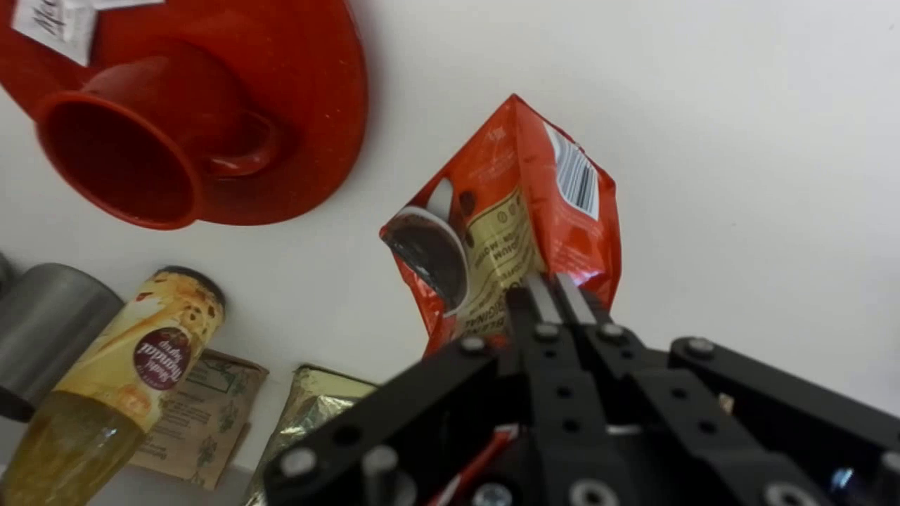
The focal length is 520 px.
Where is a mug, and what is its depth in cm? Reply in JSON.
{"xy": [160, 128], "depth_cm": 26.6}
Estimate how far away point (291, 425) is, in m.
0.51
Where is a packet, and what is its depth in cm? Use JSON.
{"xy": [510, 215], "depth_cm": 17.5}
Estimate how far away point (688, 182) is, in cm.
31.5
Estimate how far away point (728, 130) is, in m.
0.29
